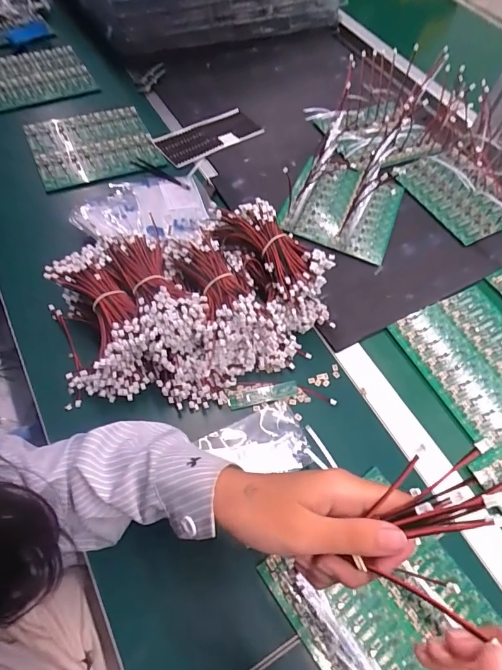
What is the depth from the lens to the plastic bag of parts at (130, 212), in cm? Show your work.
Edges: (69, 218), (207, 211)
Real size across the view ≈ 21.7 cm
Size in pixels = √((207 - 69)² + (218 - 211)²) = 138 px
Focal length ≈ 410 px
Depth = focal length · real size / size in pixels = 410 · 21.7 / 138 = 64.5 cm
